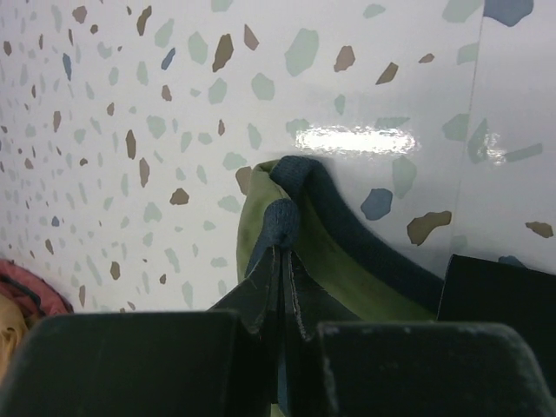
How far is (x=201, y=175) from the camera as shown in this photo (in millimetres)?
206

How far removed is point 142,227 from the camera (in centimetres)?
25.2

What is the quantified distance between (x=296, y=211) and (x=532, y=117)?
3.50 inches

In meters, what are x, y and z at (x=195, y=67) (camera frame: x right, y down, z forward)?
(-0.051, -0.083, 0.193)

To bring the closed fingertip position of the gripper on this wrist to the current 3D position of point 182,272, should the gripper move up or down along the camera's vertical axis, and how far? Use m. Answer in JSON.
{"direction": "down", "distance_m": 0.022}

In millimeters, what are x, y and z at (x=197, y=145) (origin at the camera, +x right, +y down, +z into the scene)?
(-52, -41, 203)

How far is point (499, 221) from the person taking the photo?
12.2 cm

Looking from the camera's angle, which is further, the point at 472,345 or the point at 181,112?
the point at 181,112

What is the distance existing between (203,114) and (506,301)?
0.171m

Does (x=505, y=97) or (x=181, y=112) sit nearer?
(x=505, y=97)

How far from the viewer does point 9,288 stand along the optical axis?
0.406 m

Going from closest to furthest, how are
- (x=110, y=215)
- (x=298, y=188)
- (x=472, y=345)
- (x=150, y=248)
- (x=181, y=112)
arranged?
1. (x=472, y=345)
2. (x=298, y=188)
3. (x=181, y=112)
4. (x=150, y=248)
5. (x=110, y=215)

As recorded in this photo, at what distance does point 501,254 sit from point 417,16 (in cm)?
9.3

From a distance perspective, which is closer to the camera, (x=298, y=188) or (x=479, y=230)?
(x=479, y=230)

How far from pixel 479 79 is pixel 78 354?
0.447ft

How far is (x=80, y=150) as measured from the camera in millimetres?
286

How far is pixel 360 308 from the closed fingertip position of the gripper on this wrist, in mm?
44

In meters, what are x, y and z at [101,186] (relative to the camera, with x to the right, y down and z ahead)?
(-0.149, -0.022, 0.276)

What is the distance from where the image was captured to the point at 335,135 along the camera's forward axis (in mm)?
152

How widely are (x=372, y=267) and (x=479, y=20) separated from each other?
0.100 meters

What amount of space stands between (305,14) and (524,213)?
0.120m

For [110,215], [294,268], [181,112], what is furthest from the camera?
[110,215]

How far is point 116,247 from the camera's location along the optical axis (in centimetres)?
27.9

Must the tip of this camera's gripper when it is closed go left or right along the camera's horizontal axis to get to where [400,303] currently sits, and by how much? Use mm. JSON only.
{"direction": "right", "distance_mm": 51}

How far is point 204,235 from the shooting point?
8.43 inches

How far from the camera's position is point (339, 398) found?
1.14 inches

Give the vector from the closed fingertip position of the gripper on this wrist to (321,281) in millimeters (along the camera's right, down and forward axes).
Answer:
(19, 14, 14)
